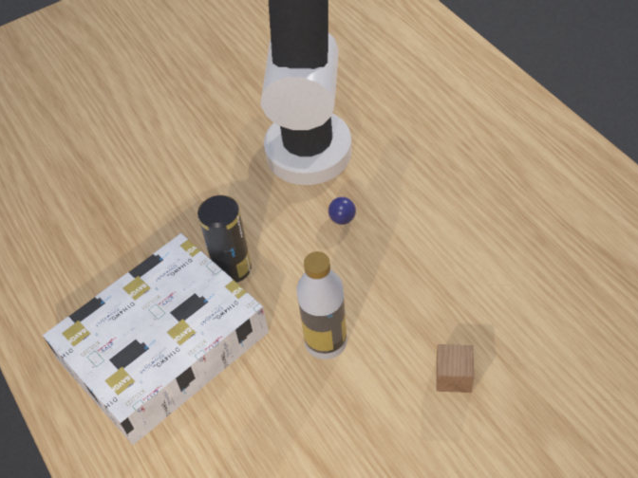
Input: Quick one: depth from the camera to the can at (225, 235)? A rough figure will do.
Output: Roughly 1100 mm
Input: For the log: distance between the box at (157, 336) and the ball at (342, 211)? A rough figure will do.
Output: Roughly 313 mm
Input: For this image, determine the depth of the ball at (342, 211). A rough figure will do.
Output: Roughly 1209 mm
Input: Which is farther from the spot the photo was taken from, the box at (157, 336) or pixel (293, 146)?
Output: Pixel (293, 146)
